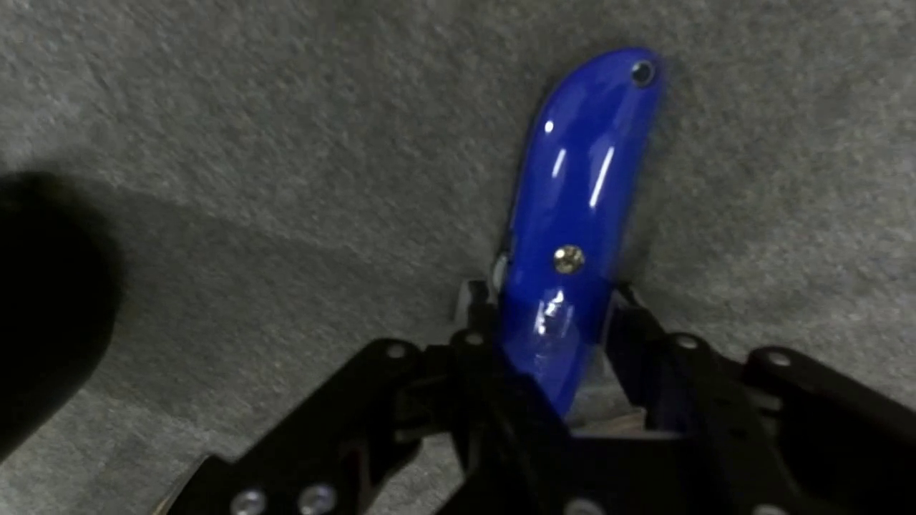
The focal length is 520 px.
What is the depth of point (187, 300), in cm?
17.8
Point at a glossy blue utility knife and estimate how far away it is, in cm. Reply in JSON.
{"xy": [554, 270], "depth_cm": 15.6}
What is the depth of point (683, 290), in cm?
17.1
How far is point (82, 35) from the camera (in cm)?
14.4
